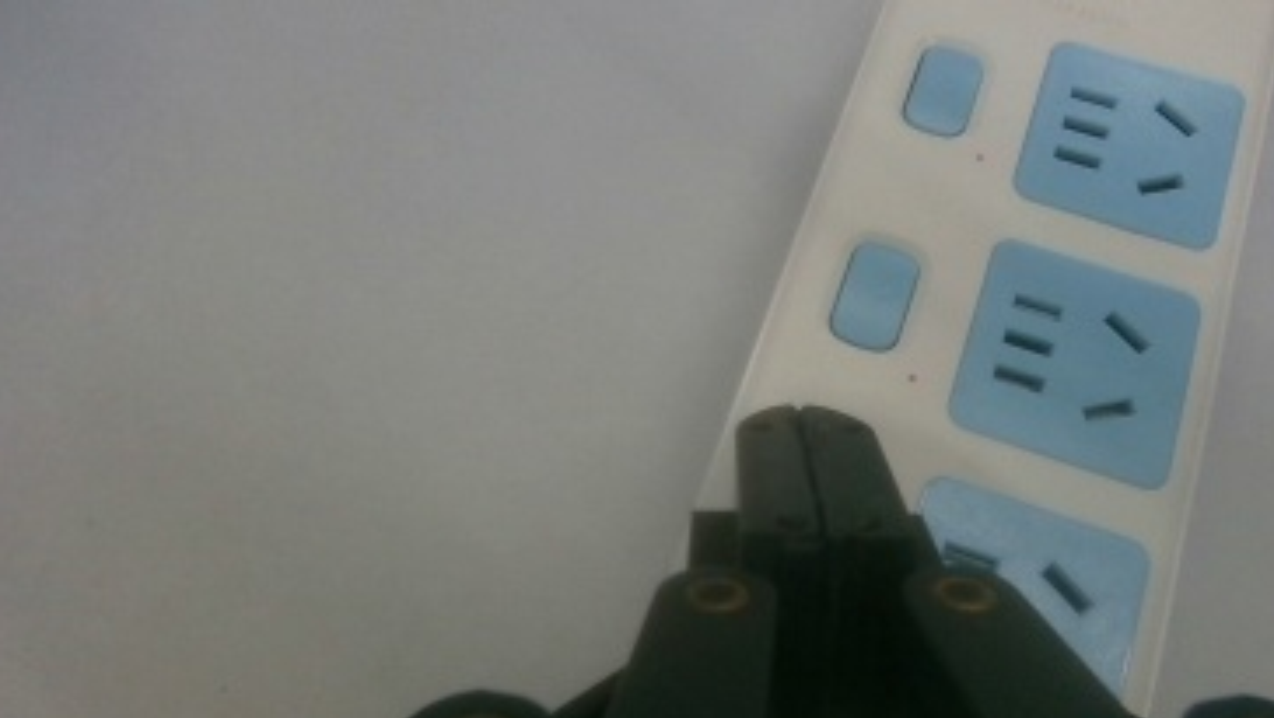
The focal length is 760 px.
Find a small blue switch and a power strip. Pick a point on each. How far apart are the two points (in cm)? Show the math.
Small blue switch: at (883, 271), depth: about 12.4 cm
Power strip: at (995, 316), depth: about 12.1 cm
Offset in the image plane: about 1.9 cm
Depth offset = 12.4 - 12.1 = 0.3 cm
Distance = sqrt(offset in the image plane^2 + depth offset^2) = sqrt(1.9^2 + 0.3^2) = 1.9 cm
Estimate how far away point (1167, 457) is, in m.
0.115
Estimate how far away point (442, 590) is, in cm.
13.9
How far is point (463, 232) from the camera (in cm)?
15.9
